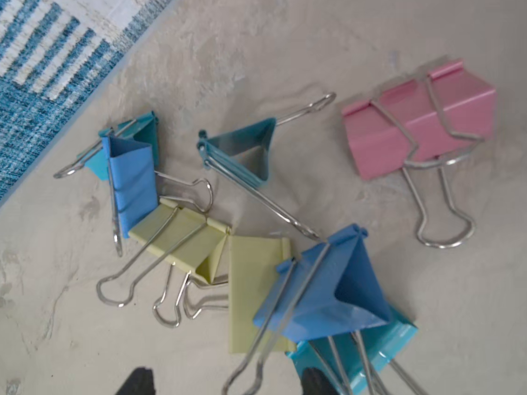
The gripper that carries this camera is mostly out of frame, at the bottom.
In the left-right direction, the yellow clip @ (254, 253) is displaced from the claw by 0.5 inches to the right.
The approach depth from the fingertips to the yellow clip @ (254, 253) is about 2.7 inches.
